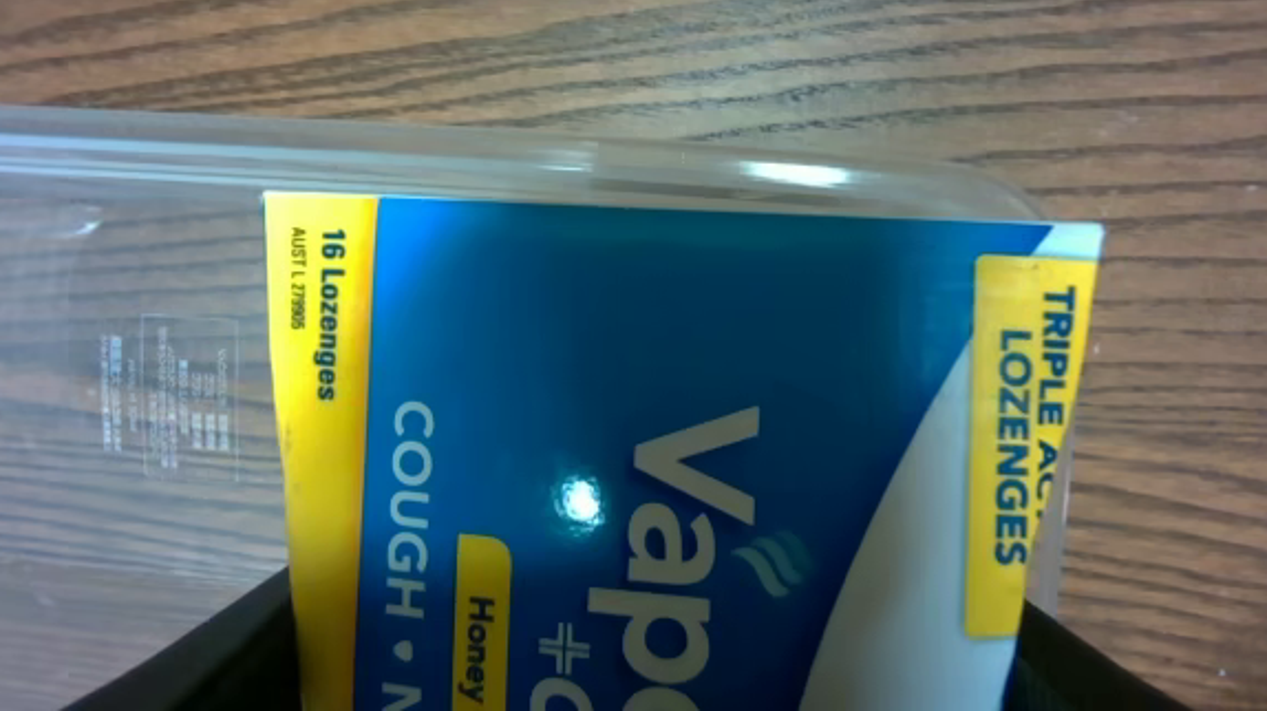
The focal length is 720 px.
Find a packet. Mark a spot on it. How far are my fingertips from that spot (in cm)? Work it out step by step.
Where the fingertips would meet: pixel (625, 573), depth ≈ 9.5 cm
Packet: pixel (669, 431), depth ≈ 6.6 cm
Forward = object depth - fingertip depth = 6.6 - 9.5 = -2.9 cm
Right of the fingertips ≈ 0.4 cm
Down from the fingertips ≈ -2.4 cm
Distance = sqrt(forward^2 + right^2 + down^2) = sqrt((-2.9)^2 + 0.4^2 + (-2.4)^2) = 3.8 cm
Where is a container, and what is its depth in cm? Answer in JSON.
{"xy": [100, 542], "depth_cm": 21.8}
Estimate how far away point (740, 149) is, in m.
0.190
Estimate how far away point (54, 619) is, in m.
0.222
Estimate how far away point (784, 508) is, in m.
0.065
